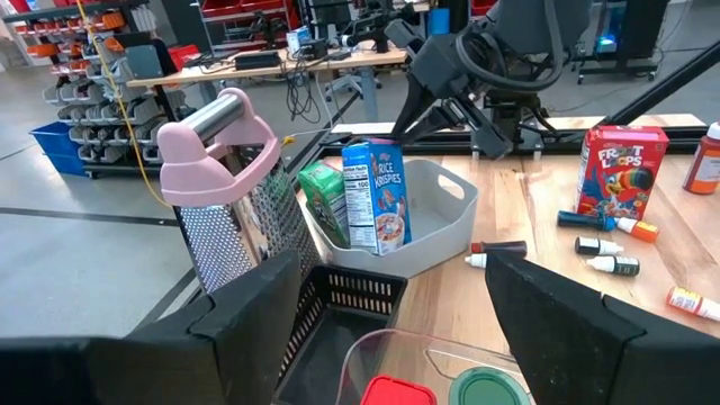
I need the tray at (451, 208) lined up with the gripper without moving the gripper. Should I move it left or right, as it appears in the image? Left
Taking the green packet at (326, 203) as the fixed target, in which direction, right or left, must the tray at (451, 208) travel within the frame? Left
